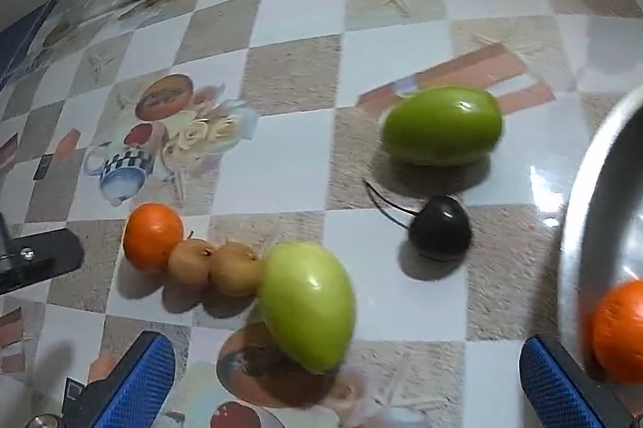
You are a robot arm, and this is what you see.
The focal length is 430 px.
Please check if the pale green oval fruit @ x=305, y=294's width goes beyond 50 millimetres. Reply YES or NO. NO
